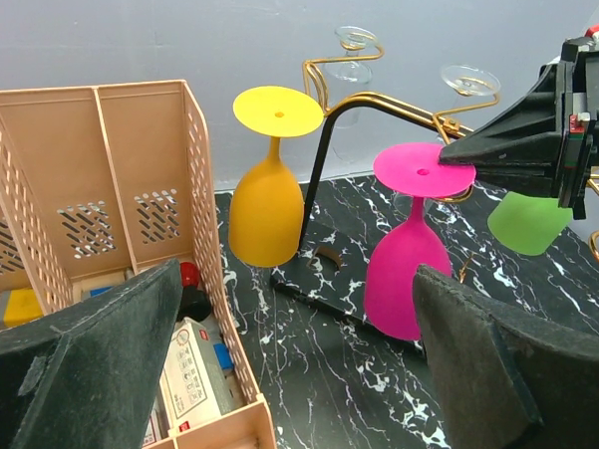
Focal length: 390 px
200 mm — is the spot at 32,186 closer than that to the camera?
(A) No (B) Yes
A

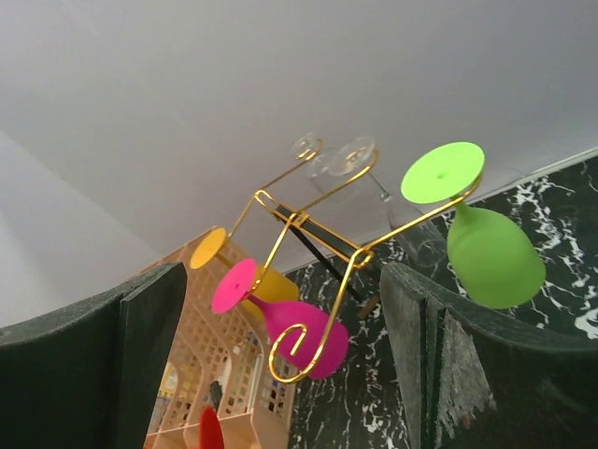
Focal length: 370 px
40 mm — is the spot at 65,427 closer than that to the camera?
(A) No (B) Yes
A

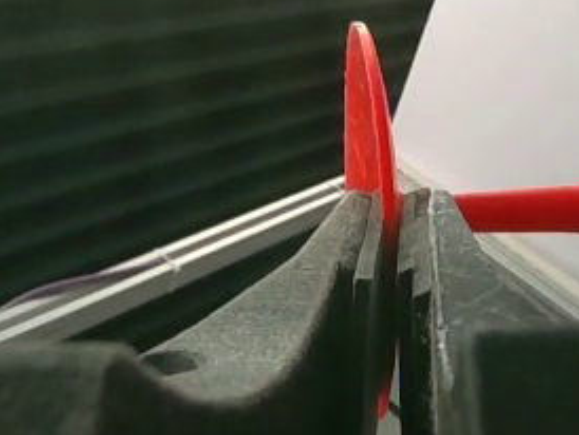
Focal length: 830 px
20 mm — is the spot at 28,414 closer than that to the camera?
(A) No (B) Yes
A

